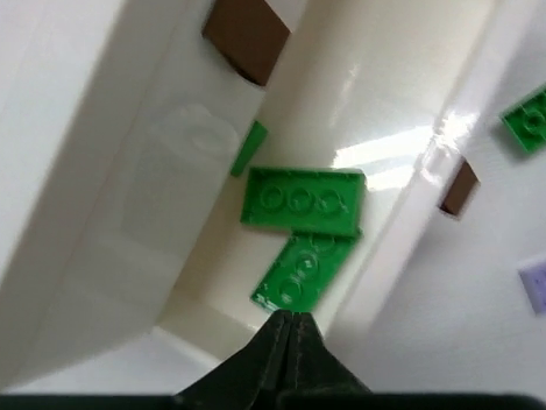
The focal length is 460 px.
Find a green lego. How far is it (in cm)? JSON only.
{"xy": [304, 271], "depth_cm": 24.1}
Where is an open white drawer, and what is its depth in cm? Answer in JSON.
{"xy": [411, 91], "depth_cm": 24.5}
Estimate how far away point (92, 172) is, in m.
0.113
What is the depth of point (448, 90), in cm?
24.0
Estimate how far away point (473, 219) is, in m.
0.323
